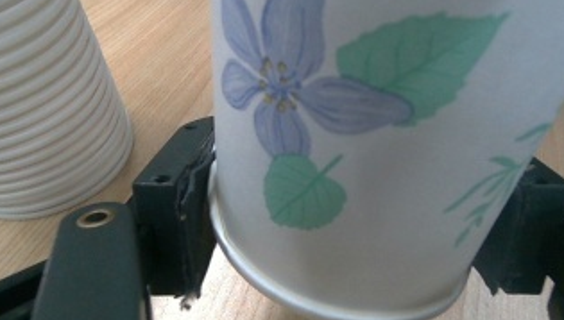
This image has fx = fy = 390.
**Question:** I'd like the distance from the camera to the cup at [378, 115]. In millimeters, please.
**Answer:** 44

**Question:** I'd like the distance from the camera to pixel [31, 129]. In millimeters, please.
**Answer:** 134

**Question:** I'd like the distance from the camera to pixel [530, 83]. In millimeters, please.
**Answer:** 42

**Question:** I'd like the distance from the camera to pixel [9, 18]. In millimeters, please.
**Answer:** 111

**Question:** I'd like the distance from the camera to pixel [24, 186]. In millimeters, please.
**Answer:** 148

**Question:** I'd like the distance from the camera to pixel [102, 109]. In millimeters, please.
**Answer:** 158

